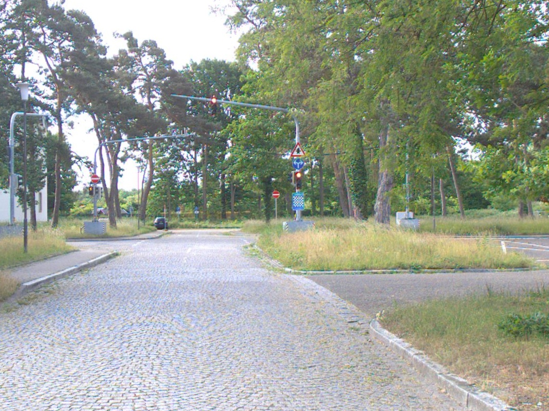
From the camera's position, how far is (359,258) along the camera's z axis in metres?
23.3

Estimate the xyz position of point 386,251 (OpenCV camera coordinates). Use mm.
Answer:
(3303, 1290, 24869)

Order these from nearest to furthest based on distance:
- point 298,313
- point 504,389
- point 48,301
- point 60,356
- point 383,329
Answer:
point 504,389
point 60,356
point 383,329
point 298,313
point 48,301

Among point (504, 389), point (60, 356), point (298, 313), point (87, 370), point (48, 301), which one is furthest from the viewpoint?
point (48, 301)

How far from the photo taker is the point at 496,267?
75.7 ft

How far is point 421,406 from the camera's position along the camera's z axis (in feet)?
25.5

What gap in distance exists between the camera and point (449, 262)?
75.7 feet

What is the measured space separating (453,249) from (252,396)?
58.7 feet

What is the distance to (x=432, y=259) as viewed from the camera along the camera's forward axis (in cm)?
2333

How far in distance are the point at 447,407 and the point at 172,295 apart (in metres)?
9.25

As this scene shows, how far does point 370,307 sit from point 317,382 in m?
6.79

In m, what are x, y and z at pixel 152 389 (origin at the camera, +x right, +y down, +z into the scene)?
(-1.07, 1.54, 7.22)

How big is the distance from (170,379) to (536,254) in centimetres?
2285

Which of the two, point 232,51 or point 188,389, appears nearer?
point 188,389

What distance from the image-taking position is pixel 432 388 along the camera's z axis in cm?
794

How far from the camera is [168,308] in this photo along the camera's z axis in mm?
13517

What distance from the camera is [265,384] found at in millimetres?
7525

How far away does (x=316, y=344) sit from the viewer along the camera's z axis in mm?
10080

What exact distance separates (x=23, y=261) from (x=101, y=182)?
38196 millimetres

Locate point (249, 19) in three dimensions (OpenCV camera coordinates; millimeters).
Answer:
(-387, -2727, 12801)

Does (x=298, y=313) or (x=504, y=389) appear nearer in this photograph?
(x=504, y=389)

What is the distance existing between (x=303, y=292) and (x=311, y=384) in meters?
9.51

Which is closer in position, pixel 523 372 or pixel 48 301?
pixel 523 372
